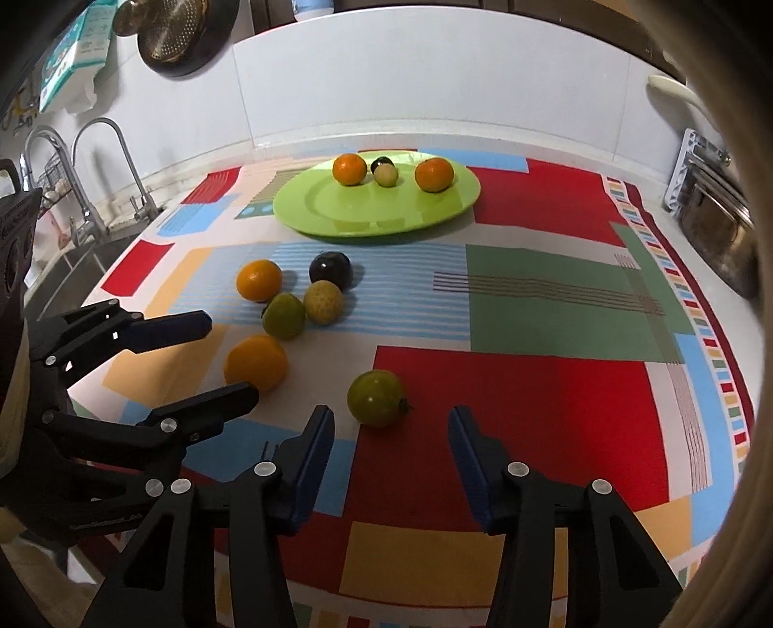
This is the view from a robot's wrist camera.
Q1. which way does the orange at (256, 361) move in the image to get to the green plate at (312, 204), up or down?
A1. Up.

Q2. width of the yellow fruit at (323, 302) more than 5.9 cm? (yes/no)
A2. No.

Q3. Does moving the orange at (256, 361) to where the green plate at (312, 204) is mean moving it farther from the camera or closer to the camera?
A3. Farther.

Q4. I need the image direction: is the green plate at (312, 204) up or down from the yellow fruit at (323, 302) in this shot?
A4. Up.

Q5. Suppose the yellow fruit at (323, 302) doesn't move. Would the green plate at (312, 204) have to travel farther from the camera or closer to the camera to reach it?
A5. Closer.

